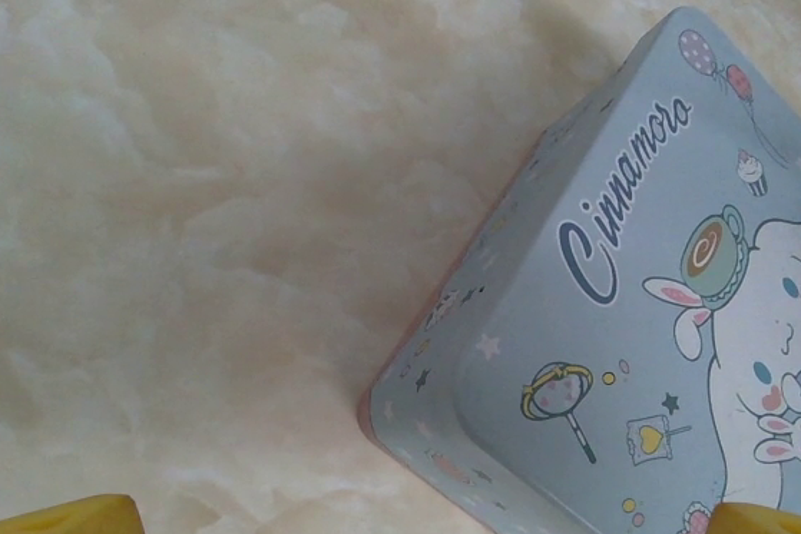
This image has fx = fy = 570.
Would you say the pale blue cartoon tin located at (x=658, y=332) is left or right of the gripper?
Right, I think.

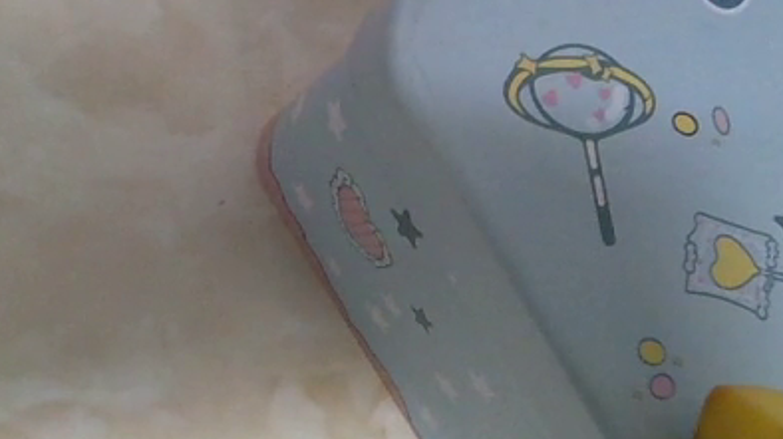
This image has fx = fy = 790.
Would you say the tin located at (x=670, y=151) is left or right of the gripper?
Right, I think.

